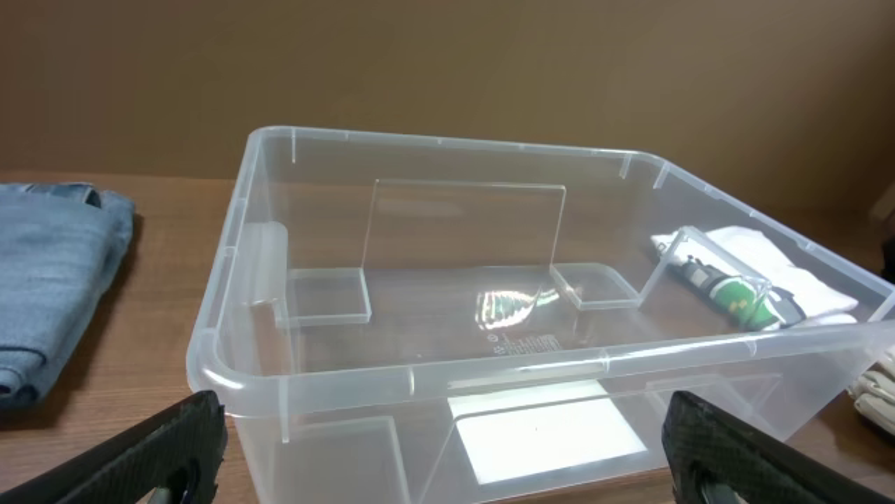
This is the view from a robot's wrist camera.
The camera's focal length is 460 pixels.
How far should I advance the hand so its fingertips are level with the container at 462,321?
~26.0 centimeters
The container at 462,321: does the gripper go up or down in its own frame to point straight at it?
Down
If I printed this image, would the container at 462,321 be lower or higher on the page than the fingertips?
Higher
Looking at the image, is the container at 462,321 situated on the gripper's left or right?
Right
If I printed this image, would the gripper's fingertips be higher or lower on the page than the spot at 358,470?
Higher
